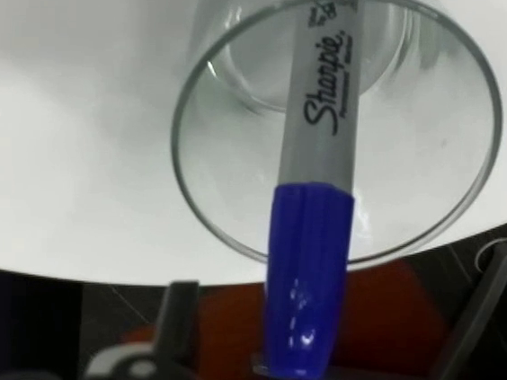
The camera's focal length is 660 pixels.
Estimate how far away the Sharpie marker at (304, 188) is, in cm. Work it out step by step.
True size ~ 2.1 cm
Opposite edges: (275, 185), (352, 194)
Size in the image = sqrt((352 - 275)**2 + (194 - 185)**2) = 78 px
Distance from the camera = focal length * true size / size in the image = 660 * 2.1 / 78 = 17.8 cm
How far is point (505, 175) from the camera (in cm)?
28.4
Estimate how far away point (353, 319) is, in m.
1.384
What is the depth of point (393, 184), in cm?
20.3
